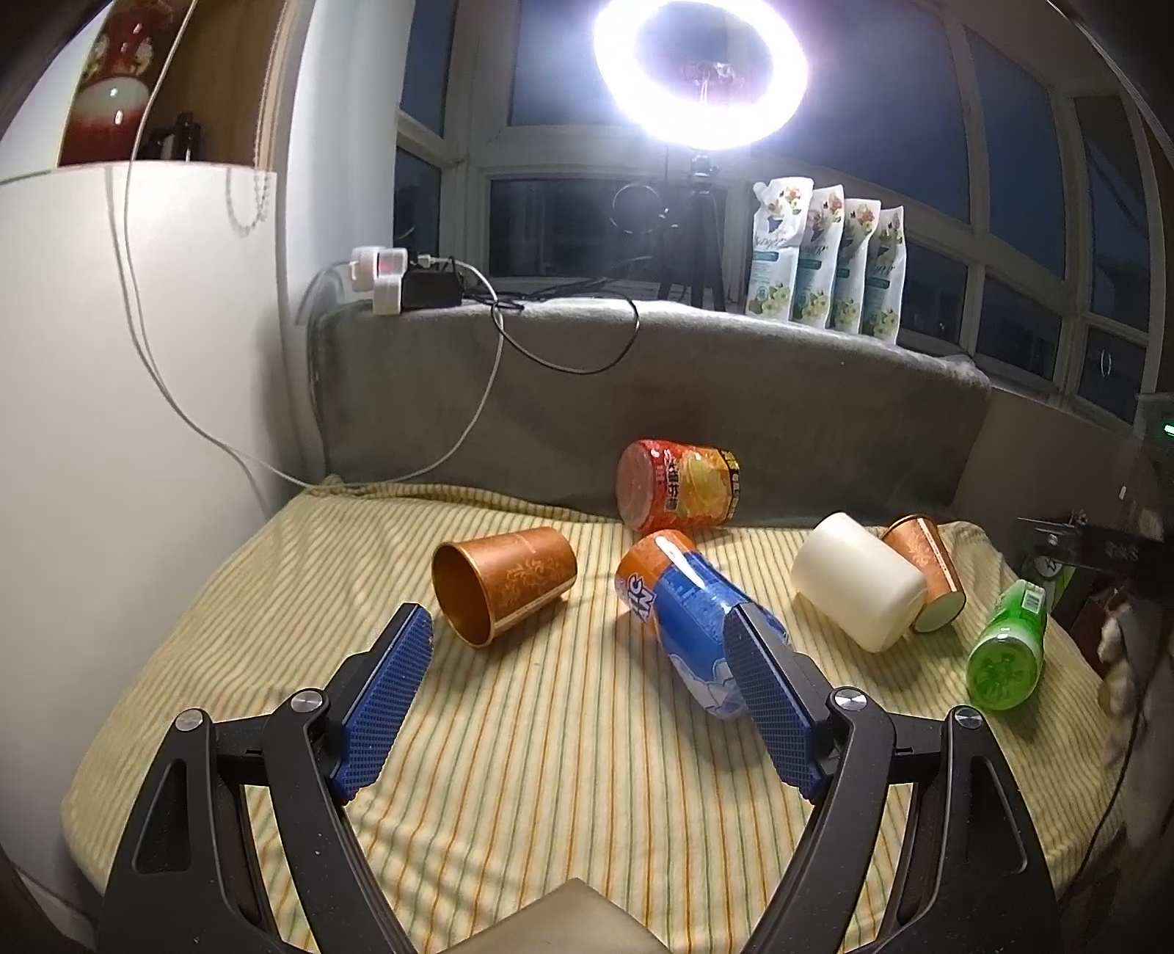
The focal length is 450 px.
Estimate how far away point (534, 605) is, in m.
0.29
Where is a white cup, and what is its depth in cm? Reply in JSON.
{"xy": [859, 591], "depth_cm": 26.4}
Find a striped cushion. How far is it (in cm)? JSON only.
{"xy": [558, 742], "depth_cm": 22.4}
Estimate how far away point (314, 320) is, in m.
0.43
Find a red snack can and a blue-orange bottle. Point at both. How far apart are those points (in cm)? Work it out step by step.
Red snack can: at (676, 486), depth ≈ 38.0 cm
Blue-orange bottle: at (694, 624), depth ≈ 24.1 cm
Gap across the image ≈ 8.0 cm
Depth gap = 38.0 − 24.1 = 13.9 cm
Straight-line distance = √(gap across the image² + depth gap²) = √(8.0² + 13.9²) = 16.0 cm
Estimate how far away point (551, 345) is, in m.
0.42
